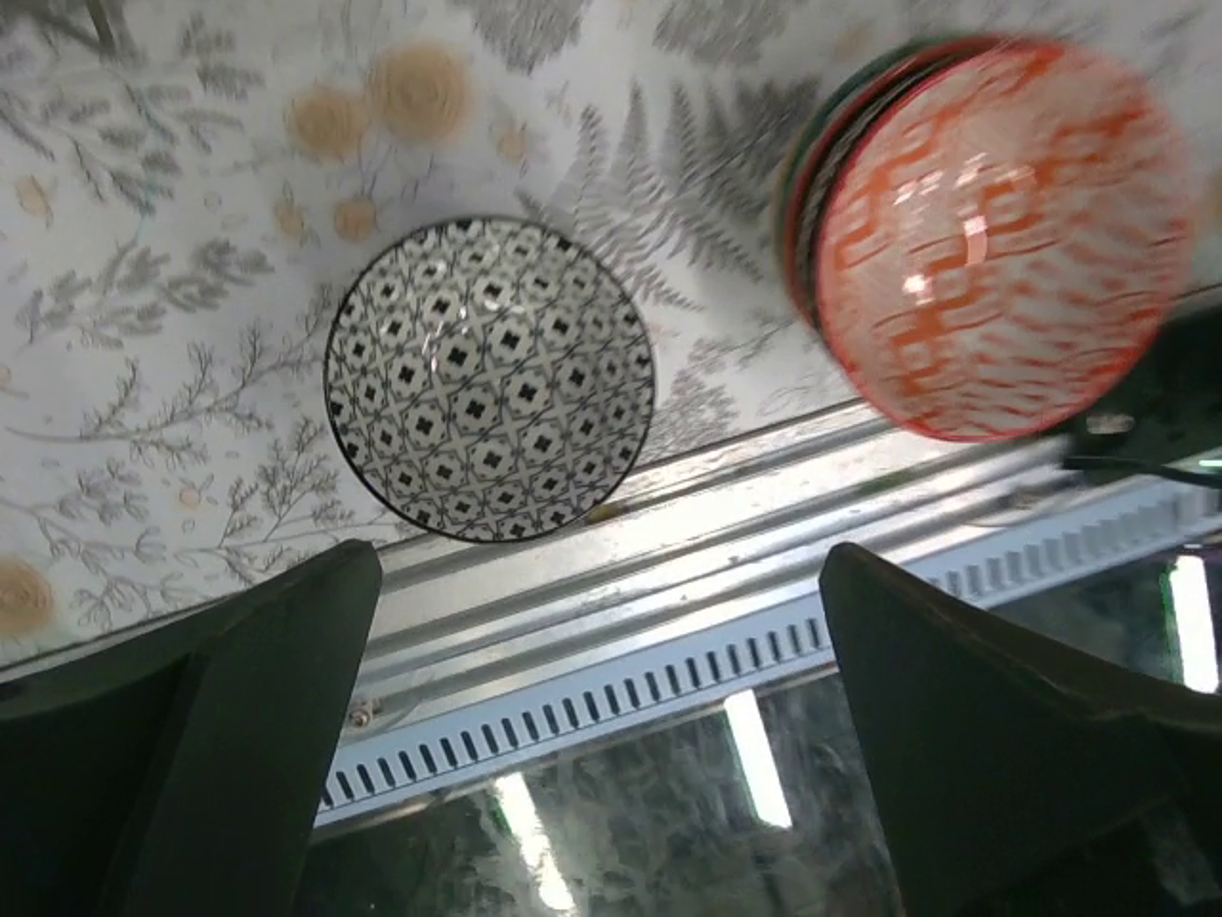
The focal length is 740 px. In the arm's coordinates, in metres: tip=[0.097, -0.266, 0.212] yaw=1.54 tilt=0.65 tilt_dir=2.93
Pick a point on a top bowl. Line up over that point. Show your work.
Top bowl: at (1003, 249)
Where the gripper would land: (546, 421)
Offset right in the picture ≈ 0.163 m
Offset up in the picture ≈ 0.069 m
Picture right, in the arm's axes = (cos(yaw), sin(yaw)) = (cos(1.54), sin(1.54)) = (0.031, 1.000)
Picture up, in the arm's axes = (-sin(yaw), cos(yaw)) = (-1.000, 0.031)
Move = offset right × picture right + offset up × picture up = 0.163 × (0.031, 1.000) + 0.069 × (-1.000, 0.031) = (-0.064, 0.165) m
Goal = tip + move = (0.097, -0.266) + (-0.064, 0.165) = (0.033, -0.101) m
Distance to move = √((-0.064)² + 0.165²) = 0.177 m
Lined up before moving (within 0.02 m)? 0.177 ≥ 0.02, so no
